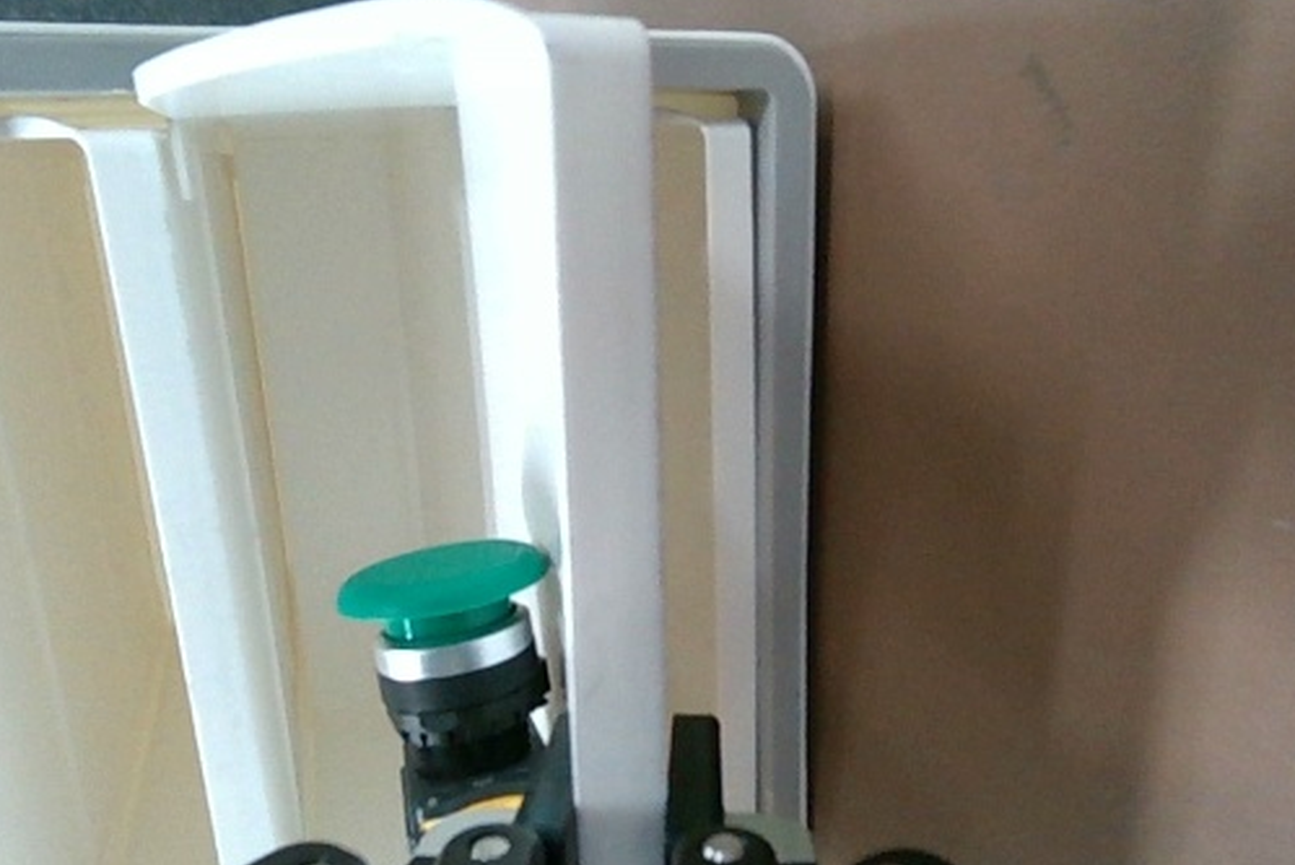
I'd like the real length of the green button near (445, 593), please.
3.0 cm
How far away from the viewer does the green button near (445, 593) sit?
14.9 cm
